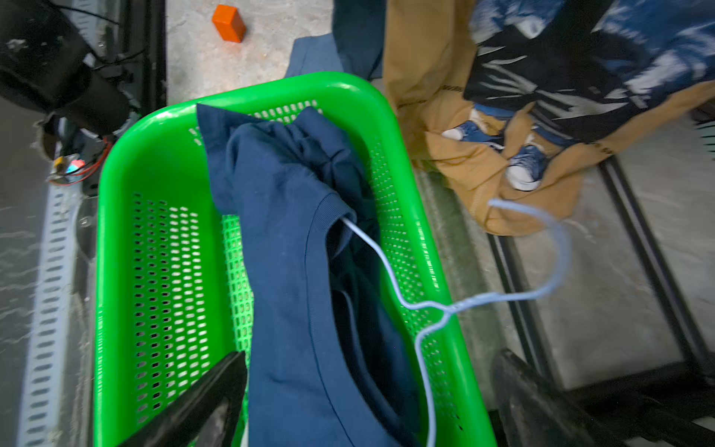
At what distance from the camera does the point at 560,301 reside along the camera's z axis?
288 mm

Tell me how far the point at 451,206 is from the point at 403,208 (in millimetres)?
122

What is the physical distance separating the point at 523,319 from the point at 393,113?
0.25 m

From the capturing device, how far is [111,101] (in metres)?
0.30

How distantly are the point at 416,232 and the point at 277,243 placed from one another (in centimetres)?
11.5

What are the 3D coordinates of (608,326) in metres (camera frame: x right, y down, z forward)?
(0.274, 0.111, 0.281)

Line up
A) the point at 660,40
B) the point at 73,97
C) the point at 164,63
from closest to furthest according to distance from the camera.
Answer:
the point at 660,40 → the point at 73,97 → the point at 164,63

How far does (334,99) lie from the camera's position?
0.840 ft

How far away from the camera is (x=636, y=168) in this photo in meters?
0.33

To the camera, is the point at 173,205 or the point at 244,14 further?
the point at 244,14

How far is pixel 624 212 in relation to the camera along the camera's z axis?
12.10 inches

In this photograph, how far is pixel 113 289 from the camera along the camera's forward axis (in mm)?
196

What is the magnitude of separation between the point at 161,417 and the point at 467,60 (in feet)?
1.00

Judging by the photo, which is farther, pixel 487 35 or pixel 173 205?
pixel 173 205

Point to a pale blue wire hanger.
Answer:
(445, 309)

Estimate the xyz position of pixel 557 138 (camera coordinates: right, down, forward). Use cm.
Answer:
(21.6, -8.6, 28.1)

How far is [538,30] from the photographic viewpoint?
209 millimetres

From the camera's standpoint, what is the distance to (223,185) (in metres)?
0.26
